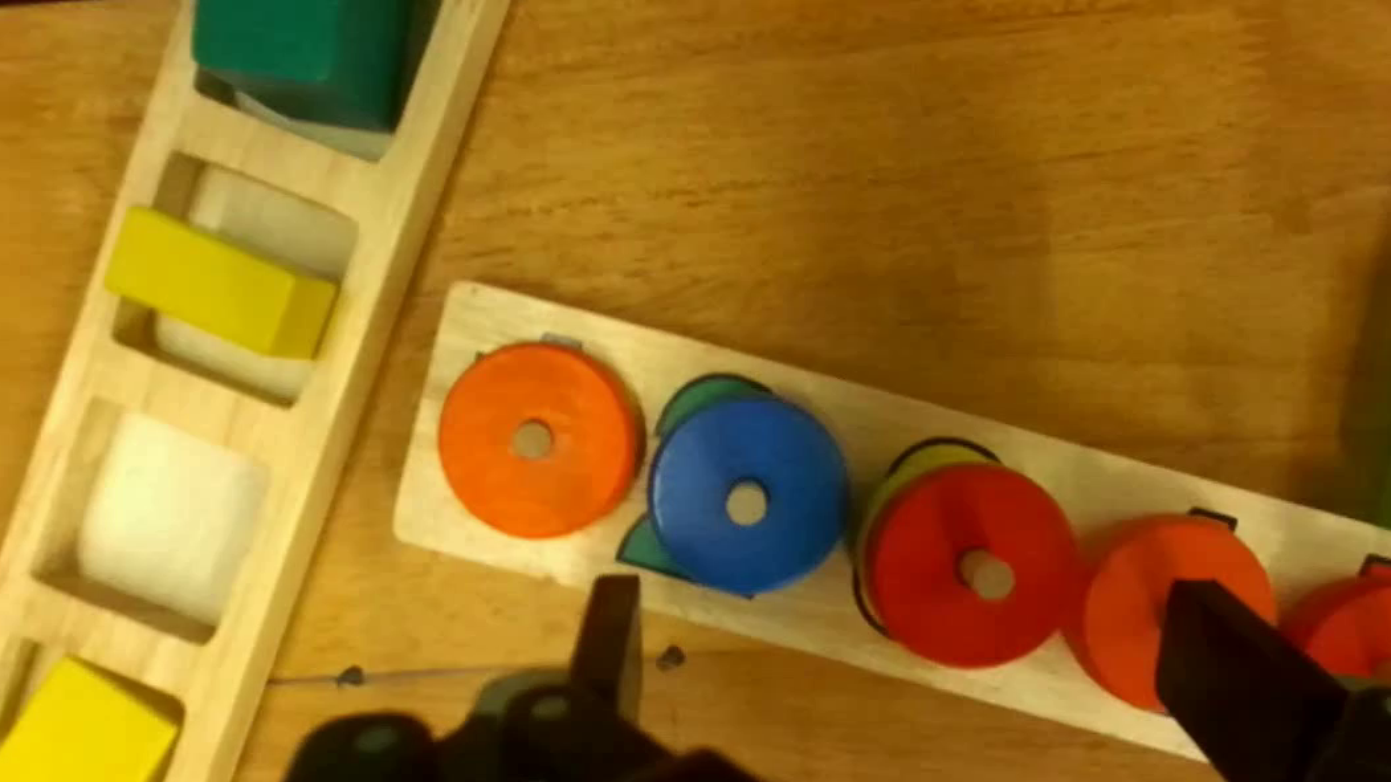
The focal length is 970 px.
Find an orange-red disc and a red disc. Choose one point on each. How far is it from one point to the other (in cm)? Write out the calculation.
Orange-red disc: at (1122, 602), depth ≈ 17.6 cm
Red disc: at (1390, 631), depth ≈ 17.9 cm
Gap across the image ≈ 5.0 cm
Depth gap = 17.9 - 17.6 = 0.3 cm
Distance = √(gap across the image² + depth gap²) = √(5.0² + 0.3²) = 5.0 cm
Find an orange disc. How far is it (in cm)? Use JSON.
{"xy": [538, 440], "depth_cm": 17.9}
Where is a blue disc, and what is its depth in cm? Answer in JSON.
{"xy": [749, 493], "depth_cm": 17.2}
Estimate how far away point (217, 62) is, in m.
0.16
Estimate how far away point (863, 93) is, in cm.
19.5
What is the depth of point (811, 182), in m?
0.20
